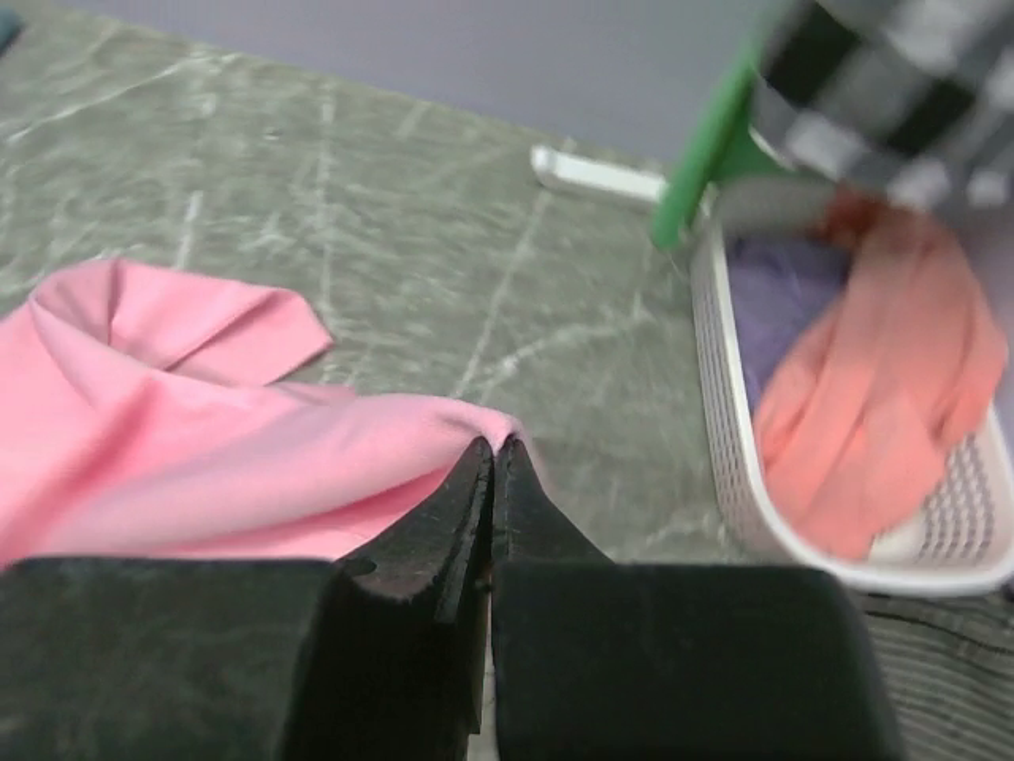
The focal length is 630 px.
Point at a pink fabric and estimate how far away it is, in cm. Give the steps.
Pixel: (889, 379)
Opposite edges: (796, 347), (973, 429)
Size in the image = √((973 − 796)² + (429 − 347)²) = 195 px
True size ≈ 16.6 cm
Distance from the camera = focal length × true size / size in the image = 630 × 16.6 / 195 = 53.6 cm
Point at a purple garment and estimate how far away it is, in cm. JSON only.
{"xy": [783, 278], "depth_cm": 54.4}
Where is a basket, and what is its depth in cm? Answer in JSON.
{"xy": [953, 550], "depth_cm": 49.0}
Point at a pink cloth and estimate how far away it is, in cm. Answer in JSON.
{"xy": [156, 439], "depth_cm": 36.2}
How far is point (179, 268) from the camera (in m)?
0.47
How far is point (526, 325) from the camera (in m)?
0.53
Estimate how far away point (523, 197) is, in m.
0.59
